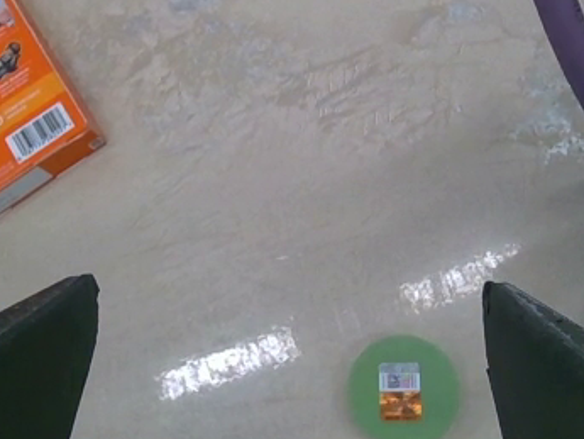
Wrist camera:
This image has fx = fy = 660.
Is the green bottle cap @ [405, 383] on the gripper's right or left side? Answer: right
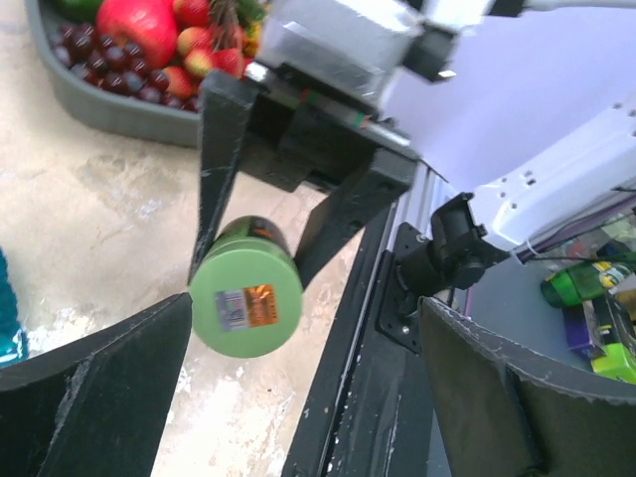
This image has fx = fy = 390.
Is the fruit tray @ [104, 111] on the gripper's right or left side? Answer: left
